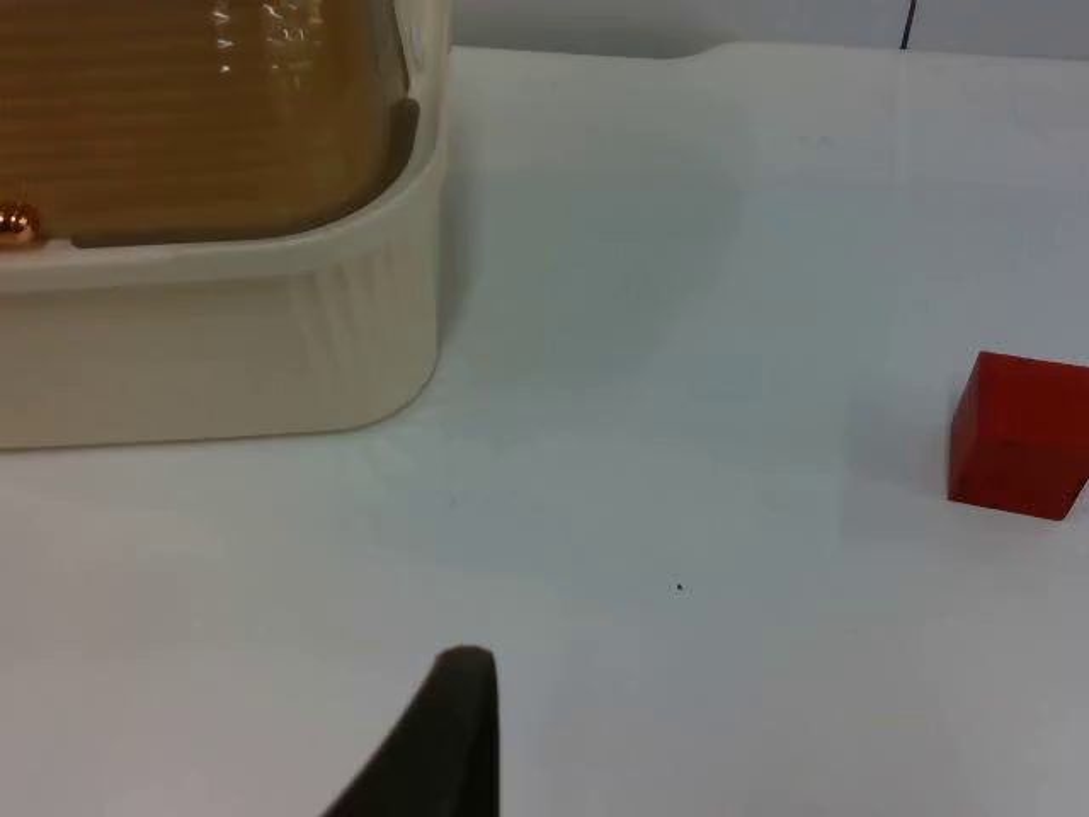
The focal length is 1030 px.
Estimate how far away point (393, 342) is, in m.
0.473
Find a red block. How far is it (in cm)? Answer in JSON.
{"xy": [1020, 436], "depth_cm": 42.8}
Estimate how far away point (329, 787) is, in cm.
39.3
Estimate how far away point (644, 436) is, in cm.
49.8
